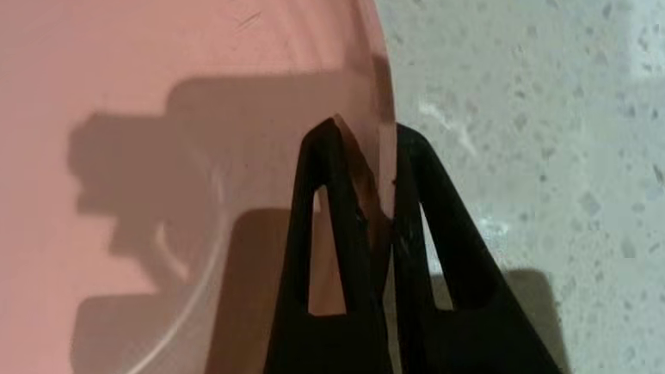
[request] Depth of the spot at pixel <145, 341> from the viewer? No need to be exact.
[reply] The z-distance from the camera to the spot at pixel <145, 341> is 15 centimetres.
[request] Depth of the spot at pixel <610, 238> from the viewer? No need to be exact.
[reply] The z-distance from the camera to the spot at pixel <610, 238> is 14 centimetres.
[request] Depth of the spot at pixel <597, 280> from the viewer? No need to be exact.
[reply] The z-distance from the camera to the spot at pixel <597, 280> is 14 centimetres.
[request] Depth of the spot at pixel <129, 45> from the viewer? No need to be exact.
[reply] The z-distance from the camera to the spot at pixel <129, 45> is 15 centimetres.
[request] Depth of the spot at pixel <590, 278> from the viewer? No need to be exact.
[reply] The z-distance from the camera to the spot at pixel <590, 278> is 14 centimetres.
